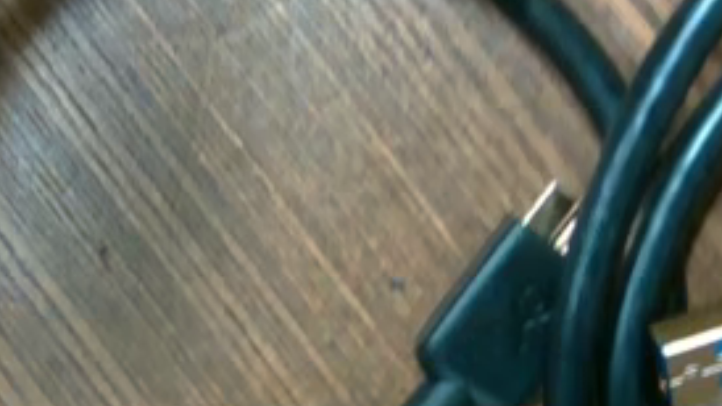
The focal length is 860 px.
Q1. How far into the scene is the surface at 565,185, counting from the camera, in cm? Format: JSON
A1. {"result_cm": 10.9}

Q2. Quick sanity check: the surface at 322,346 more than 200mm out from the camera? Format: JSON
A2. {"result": false}

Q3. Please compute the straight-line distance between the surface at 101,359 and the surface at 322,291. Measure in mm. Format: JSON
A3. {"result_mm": 34}

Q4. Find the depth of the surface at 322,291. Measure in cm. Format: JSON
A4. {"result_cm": 11.4}

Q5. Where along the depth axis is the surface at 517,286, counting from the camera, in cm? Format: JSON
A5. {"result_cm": 10.4}

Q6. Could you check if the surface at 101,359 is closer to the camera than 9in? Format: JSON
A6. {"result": true}

